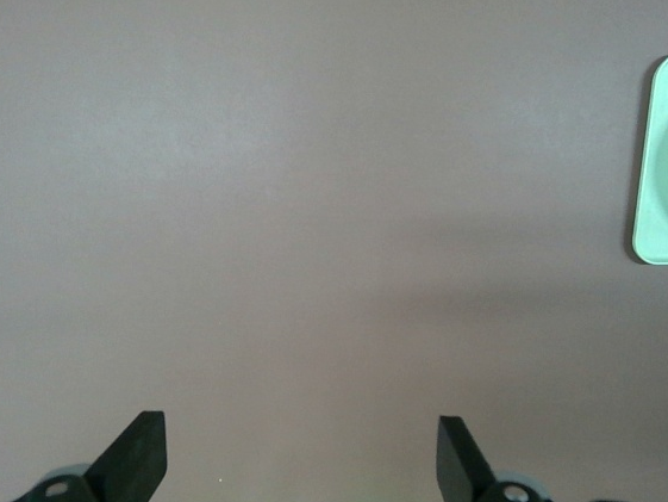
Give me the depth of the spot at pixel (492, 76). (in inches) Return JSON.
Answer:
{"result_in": 23.1}
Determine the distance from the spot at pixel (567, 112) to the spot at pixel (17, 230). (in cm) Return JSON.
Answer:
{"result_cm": 74.0}
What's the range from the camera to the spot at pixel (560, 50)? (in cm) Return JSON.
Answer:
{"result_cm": 58.2}
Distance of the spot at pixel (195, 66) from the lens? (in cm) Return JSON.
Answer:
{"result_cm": 58.4}
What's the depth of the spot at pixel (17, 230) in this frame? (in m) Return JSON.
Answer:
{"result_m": 0.615}
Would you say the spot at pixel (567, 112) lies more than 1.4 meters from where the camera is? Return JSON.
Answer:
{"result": false}
